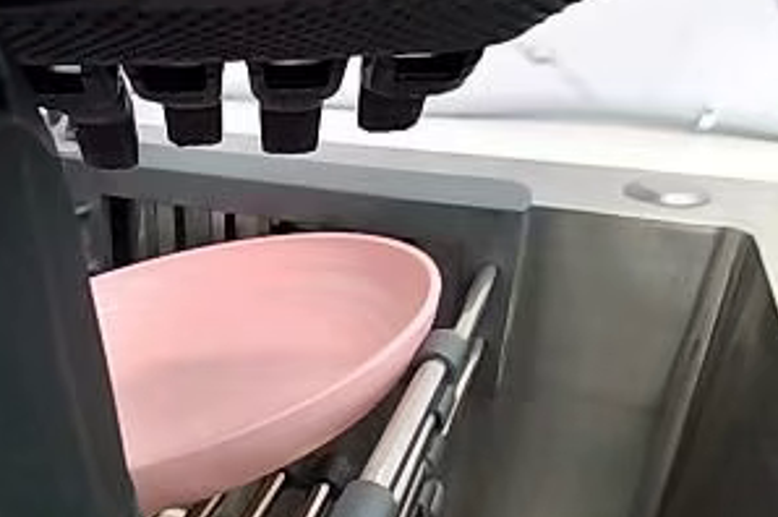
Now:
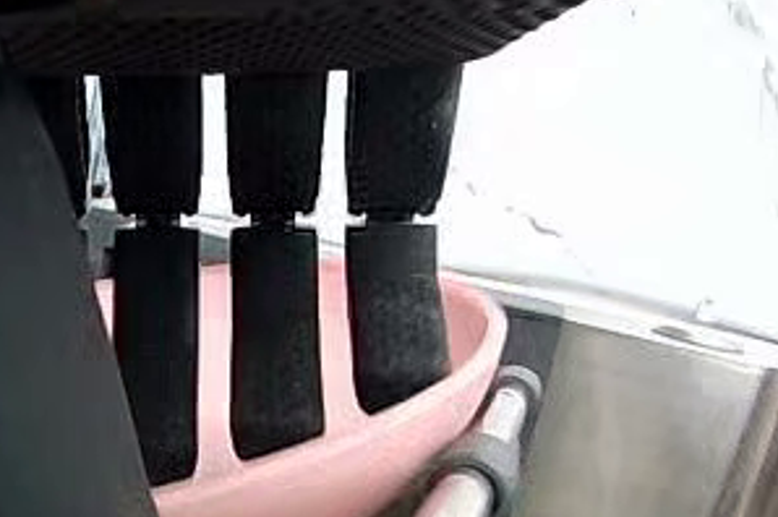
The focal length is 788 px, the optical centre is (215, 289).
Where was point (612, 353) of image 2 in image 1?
[578, 232]
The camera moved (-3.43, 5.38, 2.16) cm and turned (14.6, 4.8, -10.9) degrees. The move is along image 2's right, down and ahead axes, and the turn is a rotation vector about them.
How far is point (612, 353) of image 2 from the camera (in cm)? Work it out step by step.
Same point in image 1: (578, 232)
Lens distortion: small
Without the rotation = (578, 232) rotated by (-14.6, -4.8, 10.9) degrees = (494, 495)
Shift in y = 495 - 353 = 142 px
Pixels from centre = 495 - 289 = 206 px
Depth = (focal length · move down - pixels from centre · move ahead) / shift = (788 · 5.38 - 206 · 2.16) / 142 = (4239.44 - 444.96) / 142 = 3794.48 / 142 = 26.7 cm
